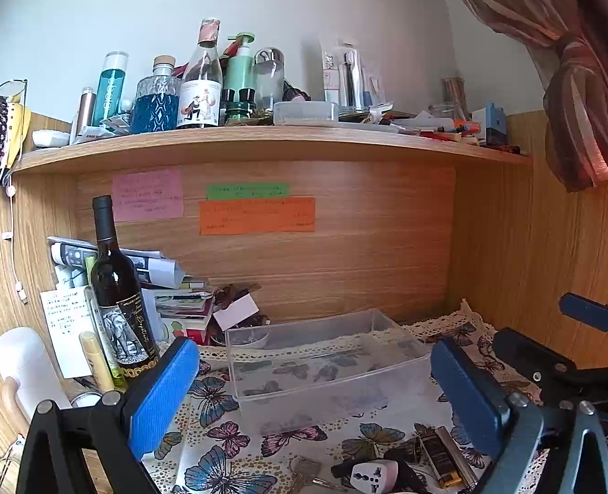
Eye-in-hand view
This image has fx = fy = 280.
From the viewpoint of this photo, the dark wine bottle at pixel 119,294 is 0.284 m away.
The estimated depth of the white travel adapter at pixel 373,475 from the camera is 0.186 m.
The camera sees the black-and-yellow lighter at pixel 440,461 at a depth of 0.207 m.
